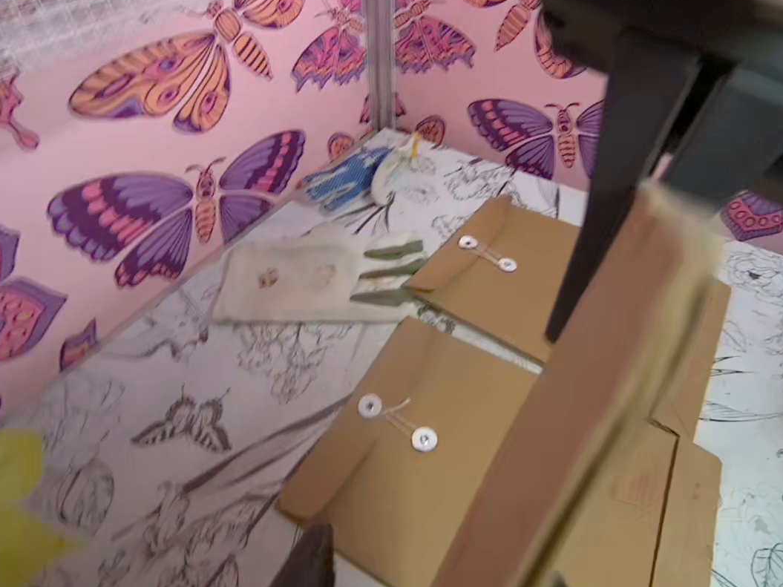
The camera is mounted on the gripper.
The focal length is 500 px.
Q1. Determine the length of the white glove located at <303, 274>.
A1. 23.9 centimeters

Q2. Give me the direct distance from the white glove located at <303, 274> to the blue glove located at <349, 185>.
A2. 19.4 centimeters

